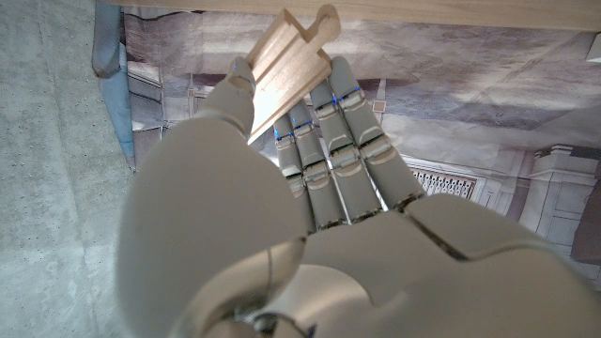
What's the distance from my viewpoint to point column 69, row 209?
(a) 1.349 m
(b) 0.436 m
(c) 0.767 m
(c) 0.767 m

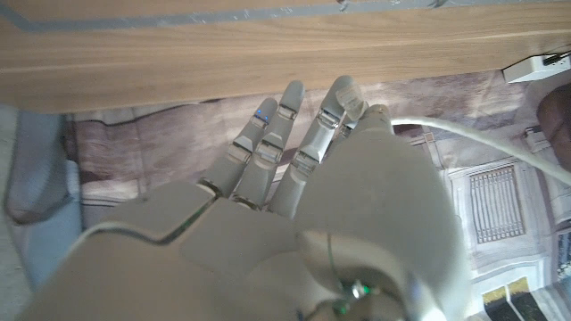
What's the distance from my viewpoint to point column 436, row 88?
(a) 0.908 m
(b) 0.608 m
(b) 0.608 m

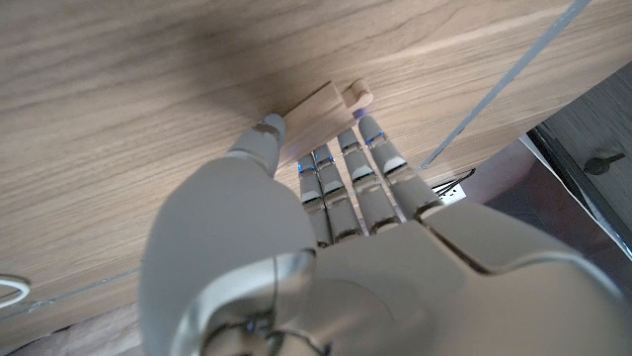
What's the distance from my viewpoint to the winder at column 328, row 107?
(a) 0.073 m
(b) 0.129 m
(b) 0.129 m

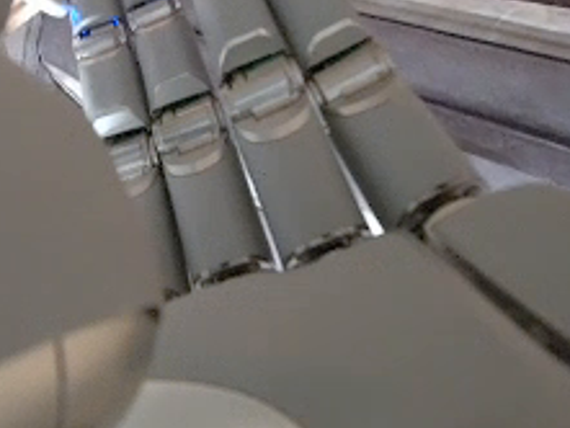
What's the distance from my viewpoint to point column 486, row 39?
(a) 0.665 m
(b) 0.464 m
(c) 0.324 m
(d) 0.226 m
(b) 0.464 m

